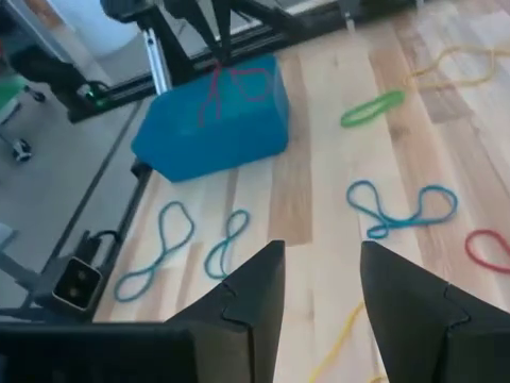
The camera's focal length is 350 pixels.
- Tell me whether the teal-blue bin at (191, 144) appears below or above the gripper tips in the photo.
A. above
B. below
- A
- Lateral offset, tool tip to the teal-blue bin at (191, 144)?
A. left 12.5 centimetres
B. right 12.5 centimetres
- A
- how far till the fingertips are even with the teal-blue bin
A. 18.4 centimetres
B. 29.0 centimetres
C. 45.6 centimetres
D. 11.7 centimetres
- B
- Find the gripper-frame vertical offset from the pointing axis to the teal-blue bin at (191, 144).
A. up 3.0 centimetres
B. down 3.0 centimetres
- B
